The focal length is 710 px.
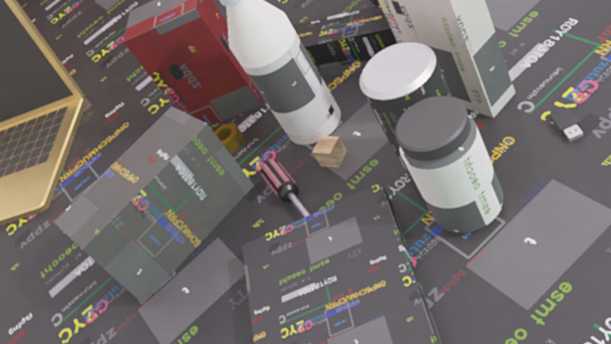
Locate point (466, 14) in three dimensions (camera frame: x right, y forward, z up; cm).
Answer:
(13.5, 59.6, 13.2)

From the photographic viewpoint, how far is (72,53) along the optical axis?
1.168 m

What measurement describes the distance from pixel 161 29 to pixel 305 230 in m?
0.281

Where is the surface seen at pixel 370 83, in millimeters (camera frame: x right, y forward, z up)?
(53, 584, 73)

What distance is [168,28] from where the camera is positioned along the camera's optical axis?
2.505 ft

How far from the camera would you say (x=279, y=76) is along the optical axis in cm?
69.6

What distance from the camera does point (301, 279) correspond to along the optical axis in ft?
2.011

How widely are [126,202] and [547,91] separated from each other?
15.95 inches

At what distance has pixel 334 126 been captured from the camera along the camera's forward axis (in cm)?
75.8

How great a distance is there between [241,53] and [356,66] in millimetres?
179

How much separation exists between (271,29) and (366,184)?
172 millimetres

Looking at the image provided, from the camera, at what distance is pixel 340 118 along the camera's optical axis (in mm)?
767

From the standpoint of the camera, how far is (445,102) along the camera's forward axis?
54.9 centimetres

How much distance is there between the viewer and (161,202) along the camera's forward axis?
68.8 centimetres

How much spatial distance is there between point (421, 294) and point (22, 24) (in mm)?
688

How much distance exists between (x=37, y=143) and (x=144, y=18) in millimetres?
313

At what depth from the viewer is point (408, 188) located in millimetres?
660

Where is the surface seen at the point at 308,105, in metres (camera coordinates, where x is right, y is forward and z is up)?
(0.003, 0.727, 0.068)
